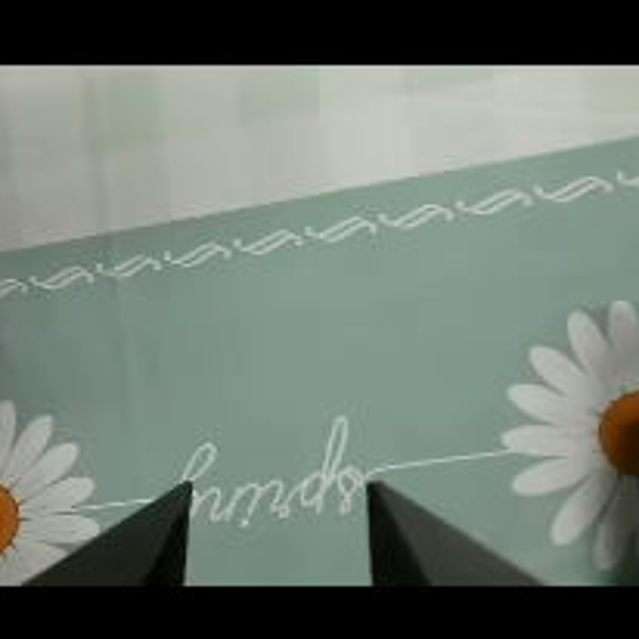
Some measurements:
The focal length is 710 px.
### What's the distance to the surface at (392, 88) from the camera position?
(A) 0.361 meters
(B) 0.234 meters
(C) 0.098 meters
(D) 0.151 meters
A

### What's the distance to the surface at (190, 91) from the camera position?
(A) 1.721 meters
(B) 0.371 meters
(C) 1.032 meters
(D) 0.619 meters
B

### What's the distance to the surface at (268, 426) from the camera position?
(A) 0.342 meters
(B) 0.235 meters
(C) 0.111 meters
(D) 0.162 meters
A

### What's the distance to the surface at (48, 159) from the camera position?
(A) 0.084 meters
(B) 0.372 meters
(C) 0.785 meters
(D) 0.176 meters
B

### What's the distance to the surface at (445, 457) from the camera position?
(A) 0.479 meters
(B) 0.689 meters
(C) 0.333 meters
C

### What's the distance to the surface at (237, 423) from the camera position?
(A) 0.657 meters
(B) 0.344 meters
B

